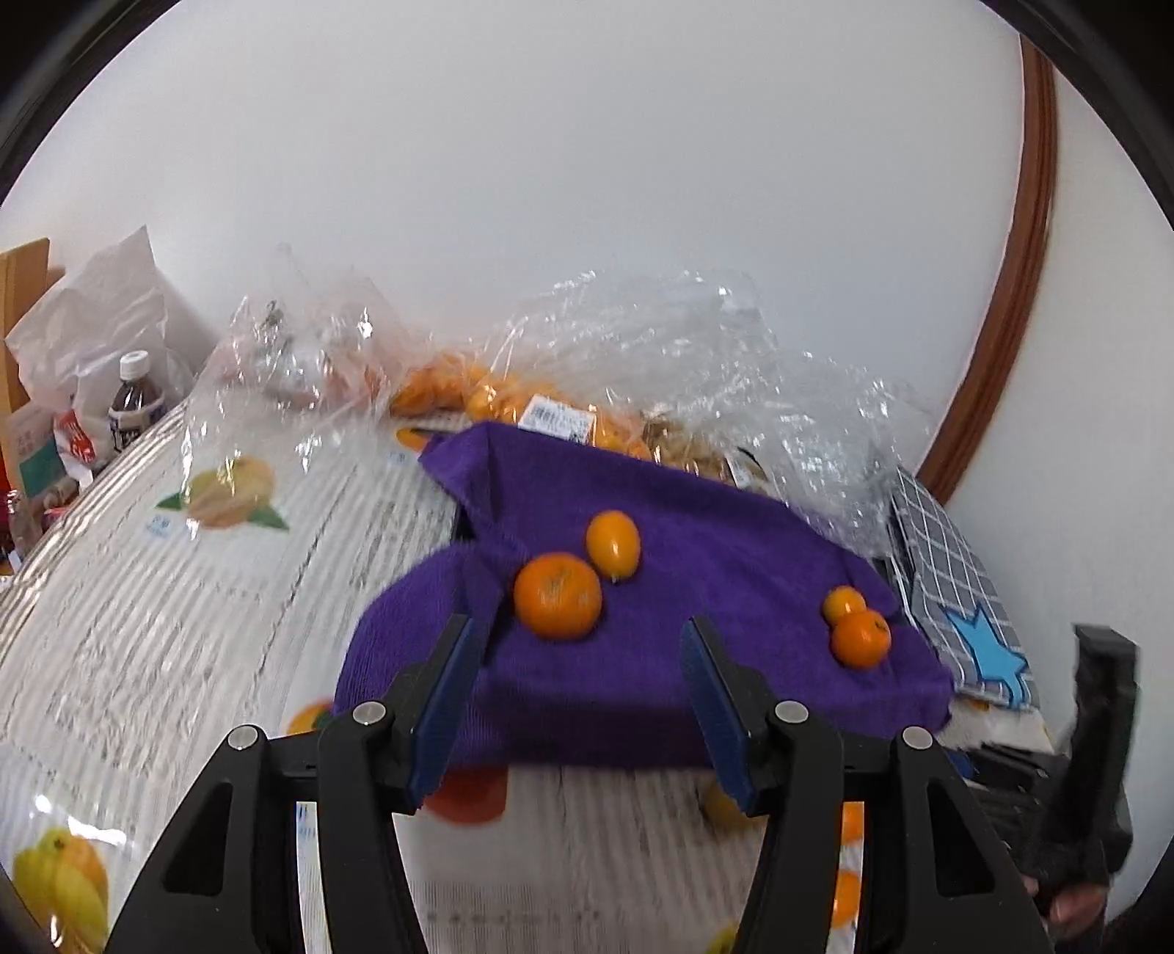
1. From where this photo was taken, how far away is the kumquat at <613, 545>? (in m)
Around 0.249 m.
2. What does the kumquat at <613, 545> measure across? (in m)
Somewhere near 0.032 m.
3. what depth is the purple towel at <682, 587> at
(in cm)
The camera is 27.6 cm from the purple towel at <682, 587>.
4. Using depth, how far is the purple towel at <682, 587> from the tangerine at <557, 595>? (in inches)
Around 4.3 in, point to point.
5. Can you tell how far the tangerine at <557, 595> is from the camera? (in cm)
Somewhere near 19.5 cm.
